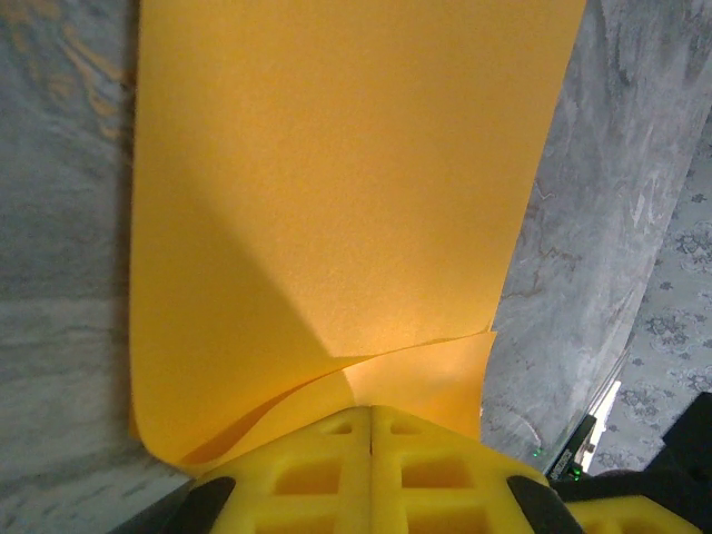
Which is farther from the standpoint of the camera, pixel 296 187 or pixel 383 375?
pixel 383 375

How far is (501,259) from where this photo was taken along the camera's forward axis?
0.12 meters

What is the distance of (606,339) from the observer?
0.37m

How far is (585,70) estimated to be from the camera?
134 millimetres

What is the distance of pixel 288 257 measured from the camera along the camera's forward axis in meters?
0.07

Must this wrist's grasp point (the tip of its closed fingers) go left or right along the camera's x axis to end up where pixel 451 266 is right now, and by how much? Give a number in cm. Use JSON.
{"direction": "right", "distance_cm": 2.0}

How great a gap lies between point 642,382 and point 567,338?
47.0cm

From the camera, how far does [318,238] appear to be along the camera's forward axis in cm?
6.9

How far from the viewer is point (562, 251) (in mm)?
178

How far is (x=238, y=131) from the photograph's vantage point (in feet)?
0.17

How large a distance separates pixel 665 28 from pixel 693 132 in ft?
0.83

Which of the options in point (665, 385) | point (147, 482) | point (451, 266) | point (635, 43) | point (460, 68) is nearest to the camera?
point (147, 482)

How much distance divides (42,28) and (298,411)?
64 mm

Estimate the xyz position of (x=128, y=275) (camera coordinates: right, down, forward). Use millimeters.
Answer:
(-25, 1, 47)

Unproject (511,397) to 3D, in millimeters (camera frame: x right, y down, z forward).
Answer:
(65, 57, 189)

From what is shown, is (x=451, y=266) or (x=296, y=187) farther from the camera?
(x=451, y=266)

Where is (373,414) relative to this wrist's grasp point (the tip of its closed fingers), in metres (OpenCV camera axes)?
(0.001, -0.007, -0.009)

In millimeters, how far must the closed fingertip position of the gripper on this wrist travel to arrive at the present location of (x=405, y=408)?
15

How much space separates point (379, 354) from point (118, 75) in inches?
2.68

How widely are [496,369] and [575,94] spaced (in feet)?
0.32

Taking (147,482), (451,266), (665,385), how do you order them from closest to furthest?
(147,482)
(451,266)
(665,385)

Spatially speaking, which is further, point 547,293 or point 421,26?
point 547,293

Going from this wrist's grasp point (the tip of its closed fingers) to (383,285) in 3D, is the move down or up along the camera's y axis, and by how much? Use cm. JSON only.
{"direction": "up", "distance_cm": 3.2}

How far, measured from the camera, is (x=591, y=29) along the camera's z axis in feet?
0.42

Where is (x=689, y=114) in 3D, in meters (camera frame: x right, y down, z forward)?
(0.253, -0.119, 0.333)

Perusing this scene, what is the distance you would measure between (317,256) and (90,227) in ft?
0.11

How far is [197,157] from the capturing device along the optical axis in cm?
4.9
